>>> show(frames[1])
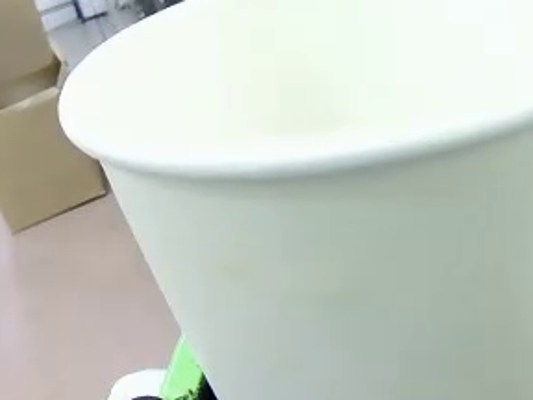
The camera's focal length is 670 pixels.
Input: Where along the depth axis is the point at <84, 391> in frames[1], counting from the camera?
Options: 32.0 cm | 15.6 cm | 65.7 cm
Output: 32.0 cm
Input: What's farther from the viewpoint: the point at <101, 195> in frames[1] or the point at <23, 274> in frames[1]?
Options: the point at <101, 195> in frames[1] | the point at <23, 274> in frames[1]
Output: the point at <101, 195> in frames[1]
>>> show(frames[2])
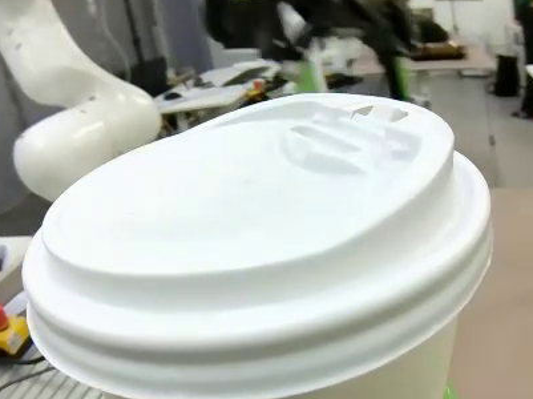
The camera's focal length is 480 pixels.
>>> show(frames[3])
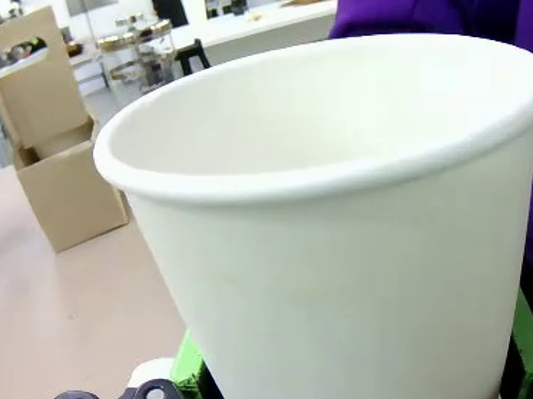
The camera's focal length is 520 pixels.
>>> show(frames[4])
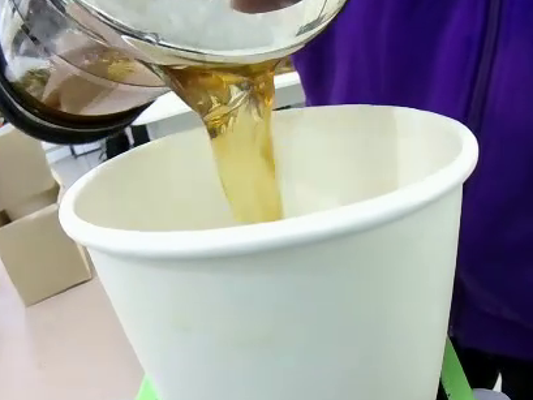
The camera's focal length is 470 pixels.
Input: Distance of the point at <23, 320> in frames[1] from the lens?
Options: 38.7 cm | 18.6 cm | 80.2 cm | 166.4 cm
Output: 38.7 cm
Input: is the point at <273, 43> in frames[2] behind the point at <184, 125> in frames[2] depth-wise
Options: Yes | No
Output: No
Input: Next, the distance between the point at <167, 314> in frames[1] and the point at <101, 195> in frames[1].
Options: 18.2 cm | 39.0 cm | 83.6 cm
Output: 18.2 cm
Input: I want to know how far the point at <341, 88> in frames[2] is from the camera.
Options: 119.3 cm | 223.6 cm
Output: 223.6 cm
